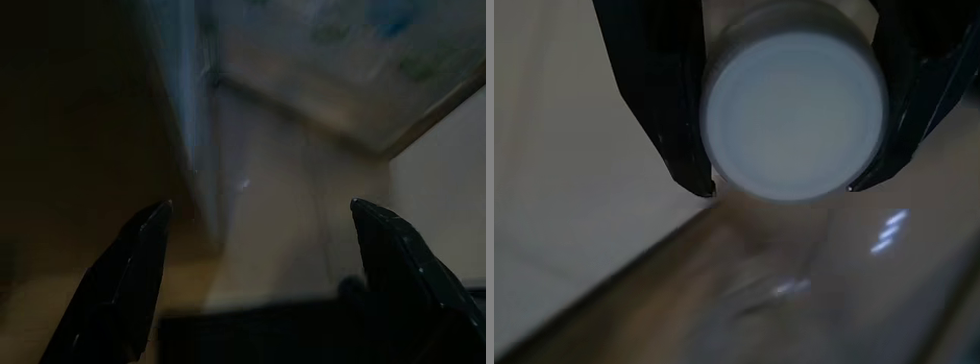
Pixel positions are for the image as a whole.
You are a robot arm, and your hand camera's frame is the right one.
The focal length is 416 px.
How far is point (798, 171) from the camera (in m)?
0.083
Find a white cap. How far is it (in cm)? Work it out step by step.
Location: (793, 116)
Edges: (701, 98), (887, 98)
Apparent size = 887 - 701 = 186 px
True size ≈ 3.3 cm
Depth = focal length · true size / apparent size = 416 · 3.3 / 186 = 7.4 cm
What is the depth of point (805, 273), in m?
0.790
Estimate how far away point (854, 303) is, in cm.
80.0
